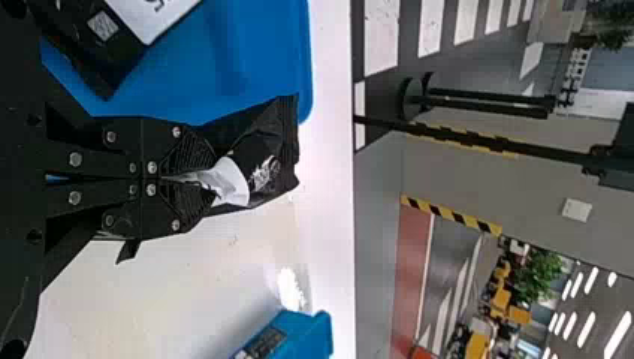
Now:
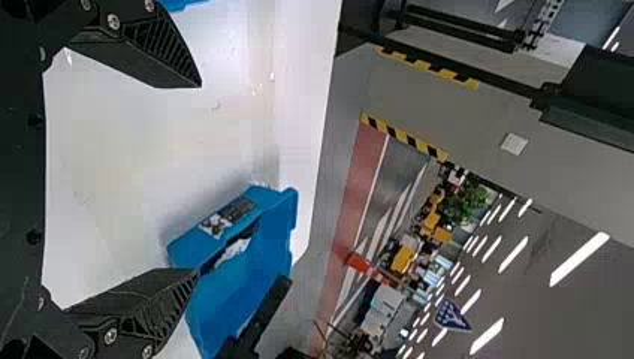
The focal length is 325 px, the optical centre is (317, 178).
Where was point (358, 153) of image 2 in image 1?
[403, 235]
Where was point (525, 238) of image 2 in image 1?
[626, 314]
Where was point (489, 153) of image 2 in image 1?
[550, 222]
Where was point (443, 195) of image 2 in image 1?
[508, 267]
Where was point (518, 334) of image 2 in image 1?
out of view
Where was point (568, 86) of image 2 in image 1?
[621, 146]
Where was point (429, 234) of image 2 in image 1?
[503, 315]
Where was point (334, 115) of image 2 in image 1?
[372, 201]
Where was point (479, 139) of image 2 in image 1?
[533, 209]
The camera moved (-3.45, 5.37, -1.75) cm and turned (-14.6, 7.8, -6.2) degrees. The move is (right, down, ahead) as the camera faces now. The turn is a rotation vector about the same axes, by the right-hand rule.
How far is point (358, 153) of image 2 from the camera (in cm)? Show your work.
Match in image 1: (403, 235)
Lens distortion: small
With the camera's turn undone = (403, 235) rotated by (14.6, -7.8, 6.2) degrees = (354, 157)
Shift in x = 354 - 358 = -4 px, too small to triangulate
Depth: about 329.4 cm
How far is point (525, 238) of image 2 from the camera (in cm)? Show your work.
Match in image 1: (626, 314)
Lens distortion: small
With the camera's turn undone = (626, 314) rotated by (14.6, -7.8, 6.2) degrees = (524, 240)
Shift in y = 240 - 238 = 2 px, too small to triangulate
Depth: about 608.8 cm
